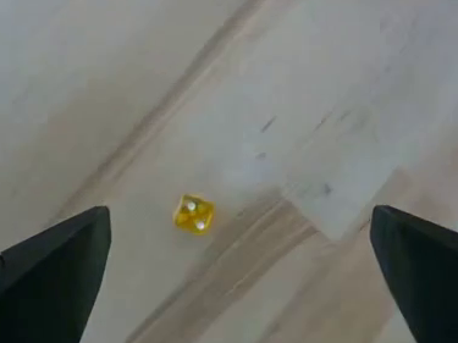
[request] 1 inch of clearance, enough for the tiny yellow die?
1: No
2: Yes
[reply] 2
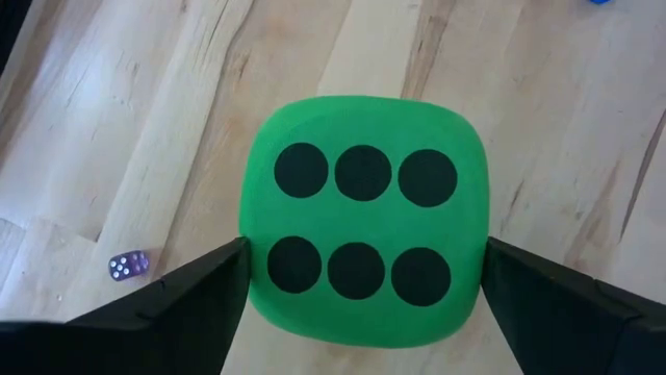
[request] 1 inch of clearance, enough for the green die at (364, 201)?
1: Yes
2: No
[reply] 2
